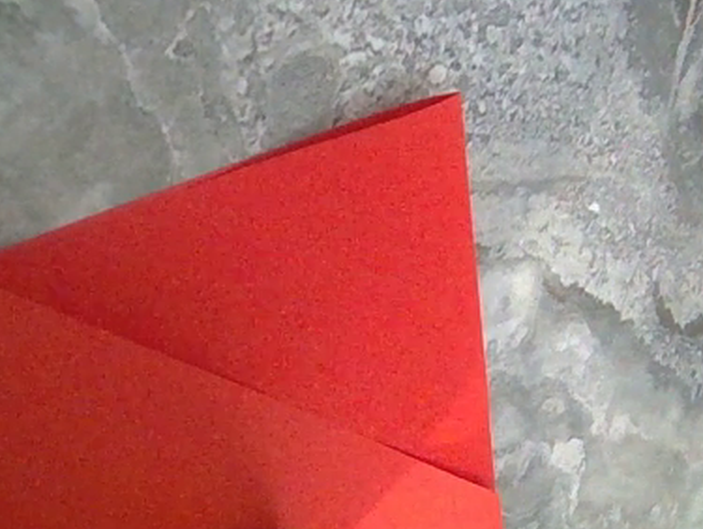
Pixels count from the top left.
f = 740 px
The spot at (546, 473) is it farther from camera than the spot at (199, 53)? Reply YES or NO.
=> YES.
what is distance of the spot at (533, 379) to the camera
=> 0.129 m.
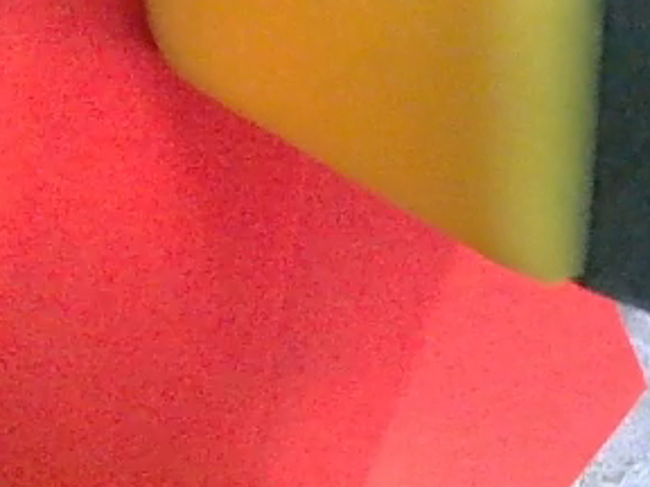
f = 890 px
what is distance of the spot at (220, 415) to the camera
=> 0.081 m.
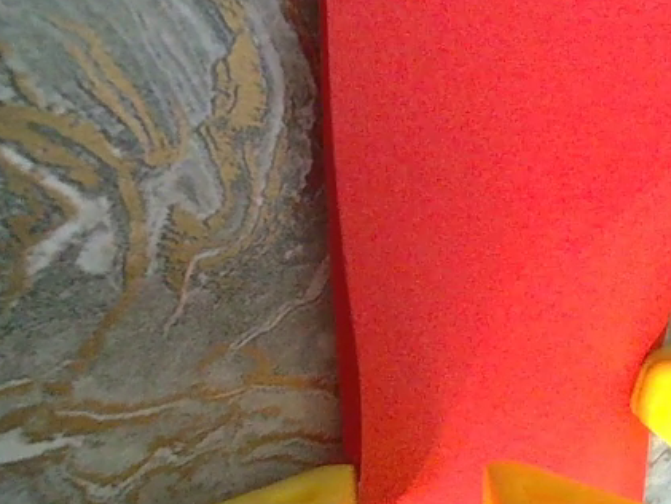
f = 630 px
what is distance of the spot at (652, 157) to the camera
=> 0.120 m.
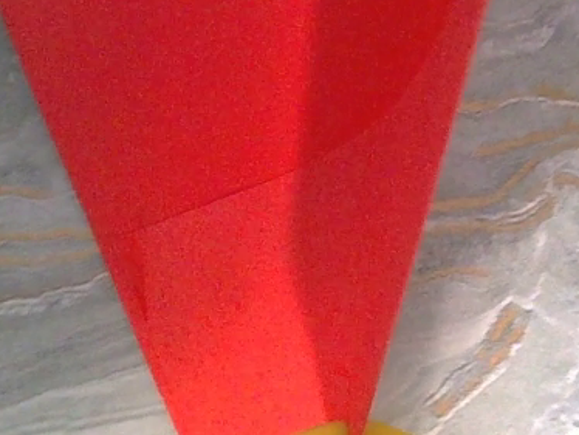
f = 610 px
what is distance of the spot at (183, 380) to the camera
=> 0.101 m.
